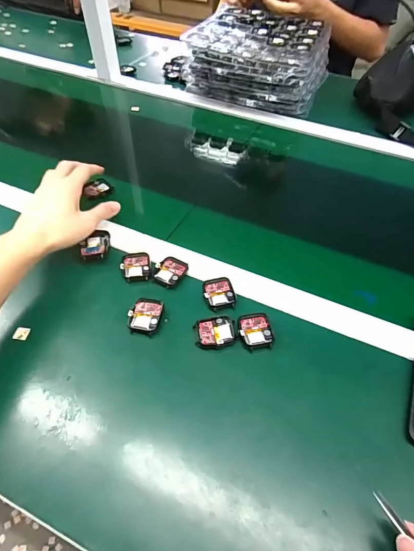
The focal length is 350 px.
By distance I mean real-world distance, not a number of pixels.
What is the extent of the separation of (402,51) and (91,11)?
2.152ft

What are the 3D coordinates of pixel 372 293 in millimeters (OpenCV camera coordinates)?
(244, 27, 508)

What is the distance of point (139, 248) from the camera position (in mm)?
493

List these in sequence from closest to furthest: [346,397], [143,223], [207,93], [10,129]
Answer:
[346,397], [143,223], [207,93], [10,129]

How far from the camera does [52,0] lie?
4.100 feet

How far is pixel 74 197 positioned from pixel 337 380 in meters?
0.394

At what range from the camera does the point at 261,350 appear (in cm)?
40.1

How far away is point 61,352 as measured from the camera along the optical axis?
1.307 ft

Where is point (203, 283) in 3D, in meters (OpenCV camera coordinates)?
(-0.004, 0.012, 0.453)

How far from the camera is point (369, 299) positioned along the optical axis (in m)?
0.510

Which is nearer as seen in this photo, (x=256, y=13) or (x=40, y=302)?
(x=40, y=302)

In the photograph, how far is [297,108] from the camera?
2.487 ft

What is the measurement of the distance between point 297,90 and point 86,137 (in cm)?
115.5

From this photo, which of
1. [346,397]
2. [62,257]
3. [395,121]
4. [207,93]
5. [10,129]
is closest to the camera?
[346,397]

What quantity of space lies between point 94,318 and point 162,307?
83 mm

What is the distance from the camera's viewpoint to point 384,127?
0.709 meters

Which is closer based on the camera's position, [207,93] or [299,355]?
[299,355]

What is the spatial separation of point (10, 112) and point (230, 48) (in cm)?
108.5

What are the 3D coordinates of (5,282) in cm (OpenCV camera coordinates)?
(-21.9, 0.9, 39.3)

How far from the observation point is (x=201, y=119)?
87.0cm

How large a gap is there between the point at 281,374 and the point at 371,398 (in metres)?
0.097

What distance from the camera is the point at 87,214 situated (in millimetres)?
477

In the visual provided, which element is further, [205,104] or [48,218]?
[205,104]
